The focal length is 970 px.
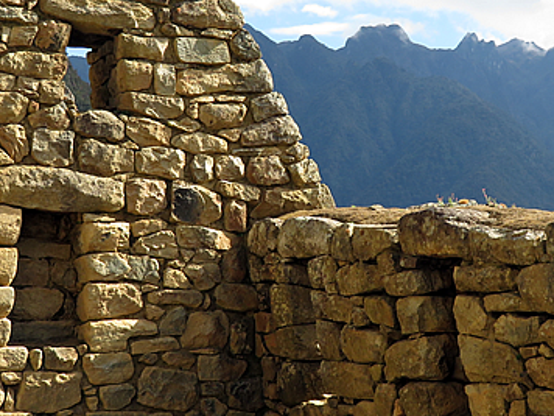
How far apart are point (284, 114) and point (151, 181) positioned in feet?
4.30

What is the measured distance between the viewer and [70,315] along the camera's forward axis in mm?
7686

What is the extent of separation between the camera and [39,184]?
7.25 m

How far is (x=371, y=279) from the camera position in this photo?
6554mm

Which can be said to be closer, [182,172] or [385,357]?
[385,357]

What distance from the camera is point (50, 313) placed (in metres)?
7.60

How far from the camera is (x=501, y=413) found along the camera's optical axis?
5.58 metres

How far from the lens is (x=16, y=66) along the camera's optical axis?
731 cm

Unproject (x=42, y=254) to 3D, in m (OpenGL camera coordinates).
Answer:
(-1.80, -0.36, -7.60)

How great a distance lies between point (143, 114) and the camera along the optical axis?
771cm

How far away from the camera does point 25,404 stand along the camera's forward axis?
718cm

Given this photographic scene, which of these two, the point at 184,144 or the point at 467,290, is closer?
the point at 467,290

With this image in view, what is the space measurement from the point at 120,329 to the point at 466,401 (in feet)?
8.97

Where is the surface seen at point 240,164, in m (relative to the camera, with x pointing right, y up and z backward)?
(-0.30, 0.36, -7.98)

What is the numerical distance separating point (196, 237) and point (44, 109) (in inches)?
60.6

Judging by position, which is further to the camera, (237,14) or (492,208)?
(237,14)

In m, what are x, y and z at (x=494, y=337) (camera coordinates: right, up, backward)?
(1.27, -0.75, -5.62)

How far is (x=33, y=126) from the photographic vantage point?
24.1 feet

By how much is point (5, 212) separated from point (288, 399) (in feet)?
8.38

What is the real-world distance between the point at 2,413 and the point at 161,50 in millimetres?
2984

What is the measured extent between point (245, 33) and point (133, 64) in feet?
3.43
